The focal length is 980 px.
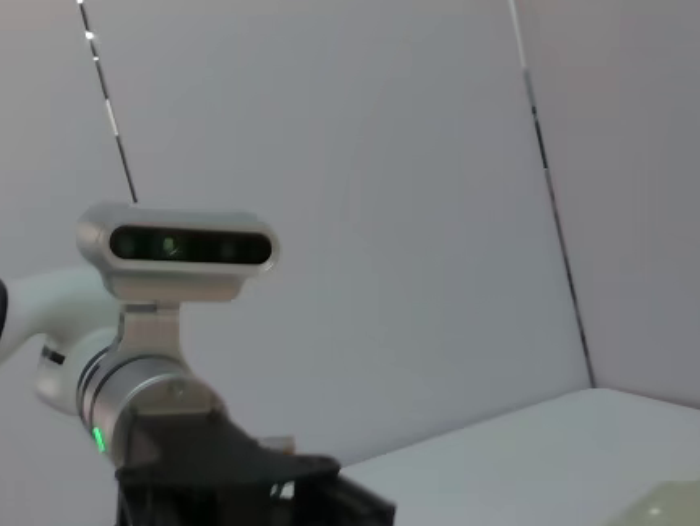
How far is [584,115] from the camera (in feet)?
2.942

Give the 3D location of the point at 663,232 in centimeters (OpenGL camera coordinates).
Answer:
(26.5, 2.6, -84.3)

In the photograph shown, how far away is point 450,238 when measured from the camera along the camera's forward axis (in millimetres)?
962

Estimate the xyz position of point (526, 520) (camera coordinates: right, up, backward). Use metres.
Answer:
(0.127, -0.186, -0.706)

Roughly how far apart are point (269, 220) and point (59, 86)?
0.221 metres

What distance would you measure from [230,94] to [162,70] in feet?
0.210

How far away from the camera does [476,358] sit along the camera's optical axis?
0.978 metres

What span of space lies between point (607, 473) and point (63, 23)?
0.592 m

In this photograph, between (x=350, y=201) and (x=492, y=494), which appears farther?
(x=350, y=201)

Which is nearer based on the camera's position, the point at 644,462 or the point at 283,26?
the point at 644,462

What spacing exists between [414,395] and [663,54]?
1.278 ft

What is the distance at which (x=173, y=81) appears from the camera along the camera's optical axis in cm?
89.0

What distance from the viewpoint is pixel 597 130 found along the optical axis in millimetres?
885

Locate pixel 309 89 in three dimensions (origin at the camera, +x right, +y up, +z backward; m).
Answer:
(-0.038, 0.161, -0.919)

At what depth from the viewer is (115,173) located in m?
0.882

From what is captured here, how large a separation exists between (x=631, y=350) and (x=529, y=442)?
0.140 meters

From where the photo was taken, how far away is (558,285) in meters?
0.991

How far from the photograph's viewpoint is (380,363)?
95.6 centimetres

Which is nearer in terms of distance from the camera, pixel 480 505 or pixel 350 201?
pixel 480 505

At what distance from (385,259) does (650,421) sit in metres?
0.282

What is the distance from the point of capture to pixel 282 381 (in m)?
0.936
